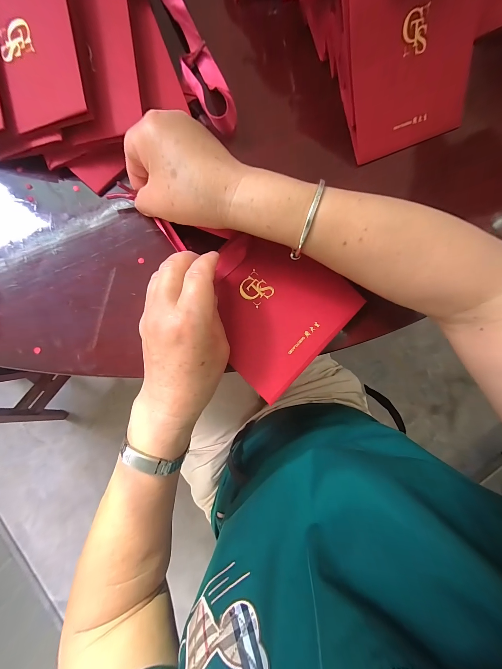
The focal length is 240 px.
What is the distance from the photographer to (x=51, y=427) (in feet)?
3.405

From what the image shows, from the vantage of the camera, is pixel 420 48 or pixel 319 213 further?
pixel 420 48

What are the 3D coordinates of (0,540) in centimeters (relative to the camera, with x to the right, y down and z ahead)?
(-95.7, 78.7, 92.2)

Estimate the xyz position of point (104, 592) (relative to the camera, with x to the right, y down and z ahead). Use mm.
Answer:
(-114, 200, 187)

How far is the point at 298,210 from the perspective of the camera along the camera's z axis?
0.548 feet

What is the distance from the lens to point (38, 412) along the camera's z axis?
0.835m

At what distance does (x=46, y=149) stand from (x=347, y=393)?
524 millimetres

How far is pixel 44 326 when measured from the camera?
0.220 metres

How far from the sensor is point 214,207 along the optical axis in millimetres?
174

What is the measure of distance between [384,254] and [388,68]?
0.220 metres

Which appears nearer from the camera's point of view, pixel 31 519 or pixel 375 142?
pixel 375 142

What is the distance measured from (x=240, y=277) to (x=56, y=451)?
1.308 m

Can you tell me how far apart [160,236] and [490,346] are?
28.1 centimetres

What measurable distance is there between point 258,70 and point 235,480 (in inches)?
23.59

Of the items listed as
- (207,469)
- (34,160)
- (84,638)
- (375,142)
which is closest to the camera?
(84,638)

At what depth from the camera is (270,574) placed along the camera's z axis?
0.600ft

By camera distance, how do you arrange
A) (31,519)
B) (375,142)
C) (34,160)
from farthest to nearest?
(31,519) → (375,142) → (34,160)

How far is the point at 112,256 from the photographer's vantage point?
22.8cm

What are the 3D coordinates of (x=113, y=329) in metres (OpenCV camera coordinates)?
(-0.128, -0.004, 0.225)

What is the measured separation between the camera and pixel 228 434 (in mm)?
398

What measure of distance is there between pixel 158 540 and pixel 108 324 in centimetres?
19.3

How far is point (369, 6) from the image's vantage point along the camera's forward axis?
20.7 cm

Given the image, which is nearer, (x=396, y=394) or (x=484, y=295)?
(x=484, y=295)
